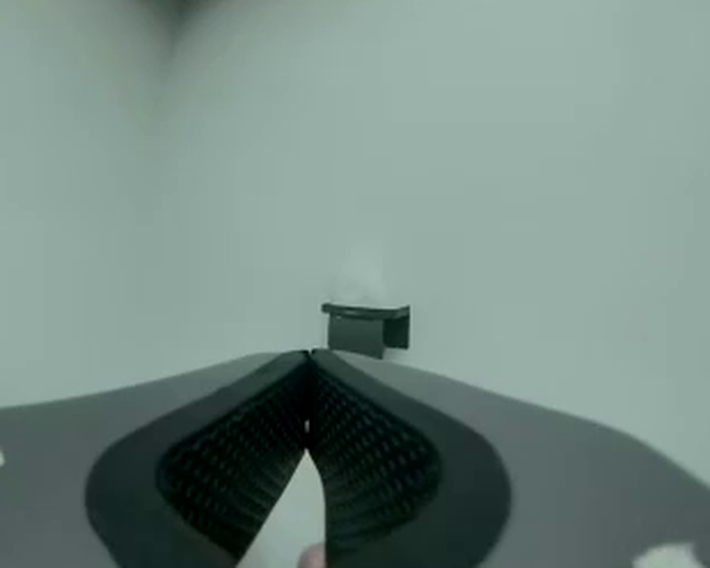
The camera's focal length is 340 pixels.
Is the holder located at <365, 326> in front of the point at <81, 214>, as seen from the camera?
Yes.
How far back from the lens is the point at <163, 12>?
163.0 cm.
Need the farther of the point at <456, 230> and the point at <237, 30> from the camera.
The point at <237, 30>.
What's the z-distance of the point at <527, 136> from the camera?
80.2 cm.
How far into the scene is the point at <358, 214>, counting from the camera?
105.4 cm.
